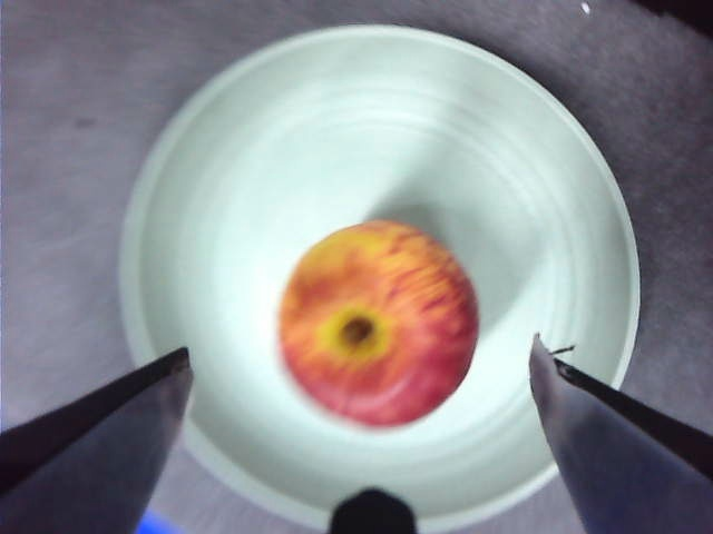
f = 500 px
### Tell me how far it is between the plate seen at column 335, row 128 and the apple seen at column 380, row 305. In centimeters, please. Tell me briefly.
Approximately 9.2 cm.

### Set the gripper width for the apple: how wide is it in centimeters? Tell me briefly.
About 6.3 cm.

